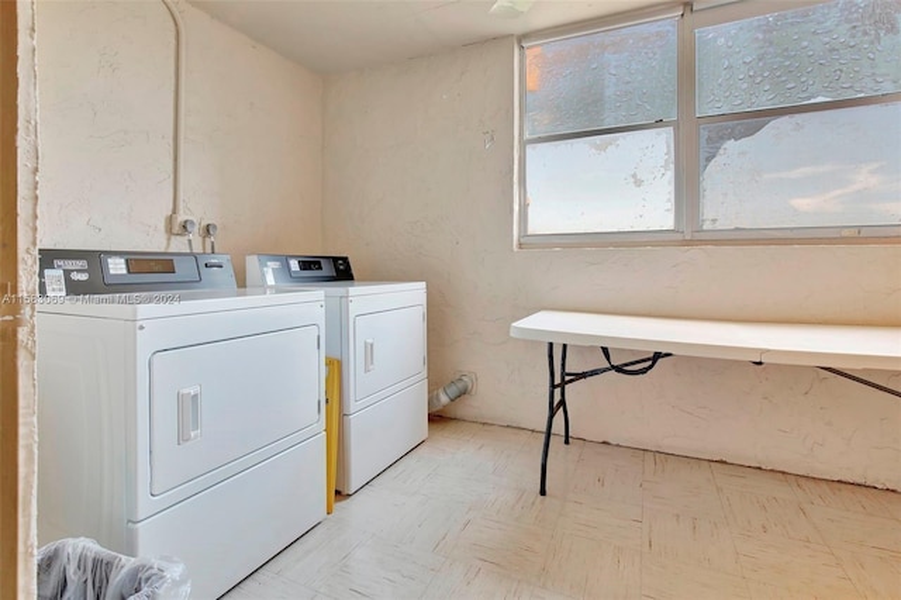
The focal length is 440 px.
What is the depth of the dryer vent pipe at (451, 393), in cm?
265.0
